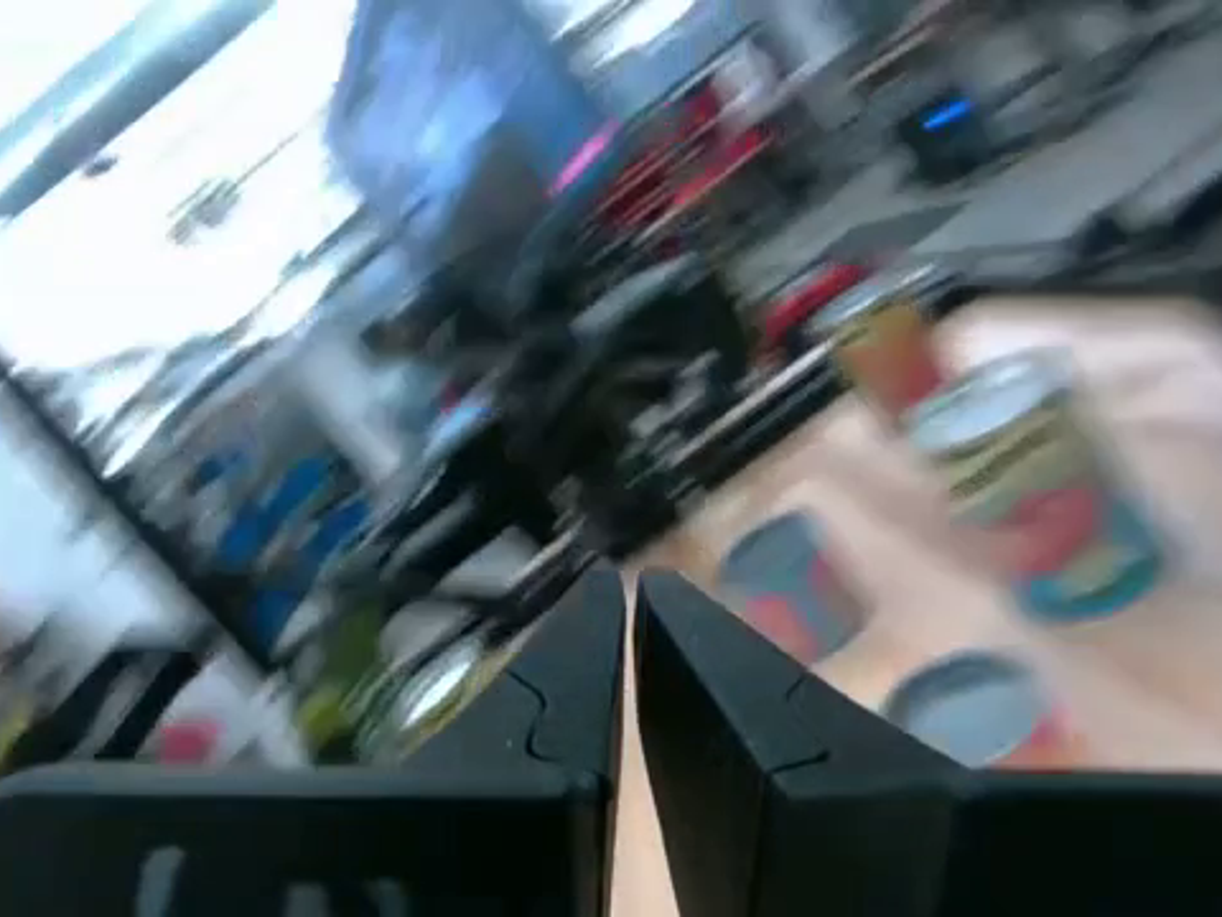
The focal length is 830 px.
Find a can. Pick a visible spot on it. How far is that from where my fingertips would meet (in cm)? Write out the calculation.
Where the fingertips would meet: pixel (630, 604), depth ≈ 10.9 cm
Can: pixel (1037, 492), depth ≈ 33.3 cm
Forward = object depth − fingertip depth = 33.3 − 10.9 = 22.4 cm
Right of the fingertips ≈ 18.8 cm
Down from the fingertips ≈ -0.7 cm
Straight-line distance = √(forward² + right² + down²) = √(22.4² + 18.8² + (-0.7)²) = 29.3 cm
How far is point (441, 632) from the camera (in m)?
0.820
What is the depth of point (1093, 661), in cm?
32.4
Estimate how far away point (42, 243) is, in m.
3.475
